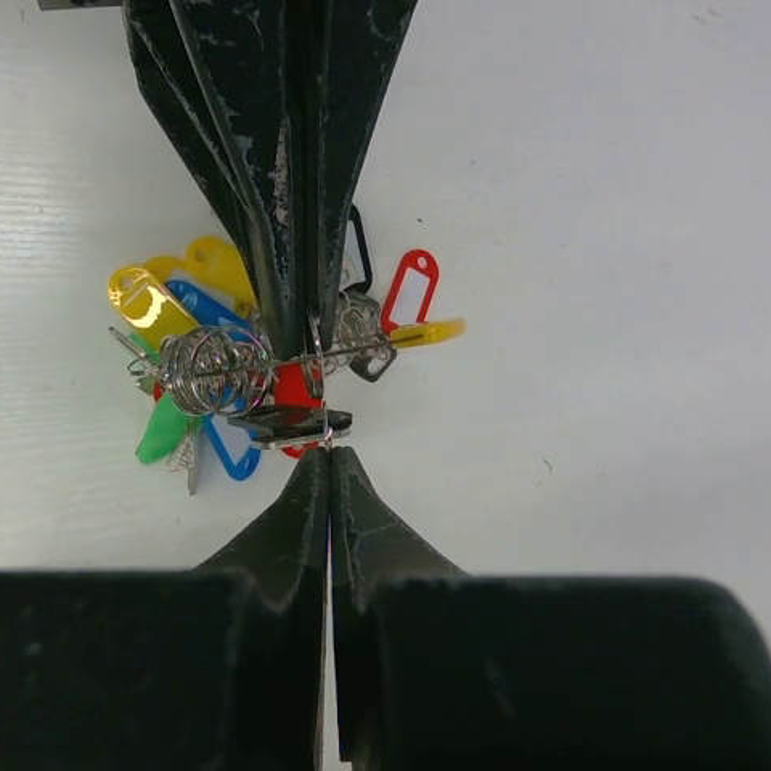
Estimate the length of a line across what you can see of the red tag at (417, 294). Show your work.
Real size ≈ 2.3 cm
Endpoints: (390, 286), (432, 299)
Size in the image = √((432 - 390)² + (299 - 286)²) = 44 px
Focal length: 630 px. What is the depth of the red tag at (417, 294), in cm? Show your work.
Depth = focal length · real size / size in the image = 630 · 2.3 / 44 = 32.9 cm
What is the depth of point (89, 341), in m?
0.255
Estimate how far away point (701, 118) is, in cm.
38.7
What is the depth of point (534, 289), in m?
0.339
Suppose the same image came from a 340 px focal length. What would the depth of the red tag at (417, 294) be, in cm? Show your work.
Depth = focal length · real size / size in the image = 340 · 2.3 / 44 = 17.8 cm
